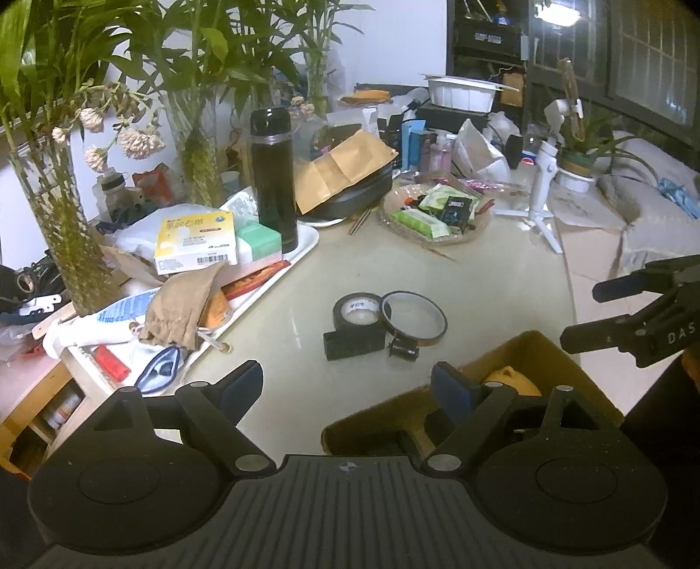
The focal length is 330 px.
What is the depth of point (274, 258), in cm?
49.3
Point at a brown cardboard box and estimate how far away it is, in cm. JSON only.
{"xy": [539, 346], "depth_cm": 28.4}
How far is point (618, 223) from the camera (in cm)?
109.6
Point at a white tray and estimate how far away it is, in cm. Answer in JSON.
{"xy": [307, 245], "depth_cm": 54.2}
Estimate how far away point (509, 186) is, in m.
0.73
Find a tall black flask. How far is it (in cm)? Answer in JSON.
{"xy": [273, 175], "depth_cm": 46.7}
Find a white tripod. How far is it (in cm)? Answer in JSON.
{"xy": [539, 193], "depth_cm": 58.7}
